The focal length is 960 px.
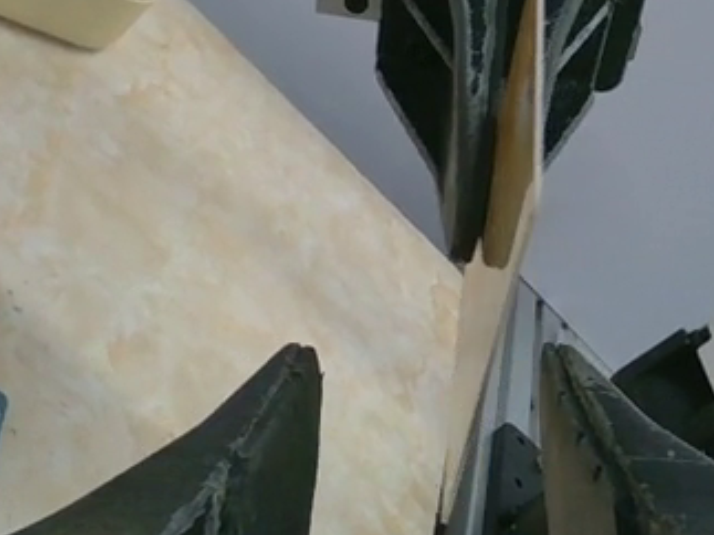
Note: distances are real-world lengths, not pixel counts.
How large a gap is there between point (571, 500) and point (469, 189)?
0.247ft

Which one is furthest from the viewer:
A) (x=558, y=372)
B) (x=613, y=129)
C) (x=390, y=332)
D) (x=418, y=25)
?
(x=613, y=129)

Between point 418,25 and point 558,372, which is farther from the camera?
point 418,25

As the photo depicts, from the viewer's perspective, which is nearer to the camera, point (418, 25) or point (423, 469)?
point (418, 25)

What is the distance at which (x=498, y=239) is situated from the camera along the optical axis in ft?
0.55

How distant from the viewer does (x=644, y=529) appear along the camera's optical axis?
77 mm

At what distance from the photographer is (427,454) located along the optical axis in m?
0.52

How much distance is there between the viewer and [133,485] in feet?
0.30

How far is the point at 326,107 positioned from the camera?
74.4 centimetres

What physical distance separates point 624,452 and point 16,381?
0.959 feet

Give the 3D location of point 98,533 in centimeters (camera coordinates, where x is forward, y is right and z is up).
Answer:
(7.7, -2.0, -2.1)

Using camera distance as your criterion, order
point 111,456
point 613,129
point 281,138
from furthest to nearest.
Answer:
point 613,129, point 281,138, point 111,456

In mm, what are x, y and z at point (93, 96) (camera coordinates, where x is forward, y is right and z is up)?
(496, -133, 88)

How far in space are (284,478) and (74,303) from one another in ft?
1.00

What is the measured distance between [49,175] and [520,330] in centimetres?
39.7

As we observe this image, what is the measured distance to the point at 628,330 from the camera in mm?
790

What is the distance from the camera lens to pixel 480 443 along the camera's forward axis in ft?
1.86

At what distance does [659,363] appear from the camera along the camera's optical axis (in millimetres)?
446

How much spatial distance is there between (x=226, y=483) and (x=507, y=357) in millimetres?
595

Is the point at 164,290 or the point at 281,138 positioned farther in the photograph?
the point at 281,138

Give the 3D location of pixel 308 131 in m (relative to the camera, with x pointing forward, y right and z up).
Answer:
(0.666, -0.033, 0.095)

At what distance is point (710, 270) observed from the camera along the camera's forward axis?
0.75 m

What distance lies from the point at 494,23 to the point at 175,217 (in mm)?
333
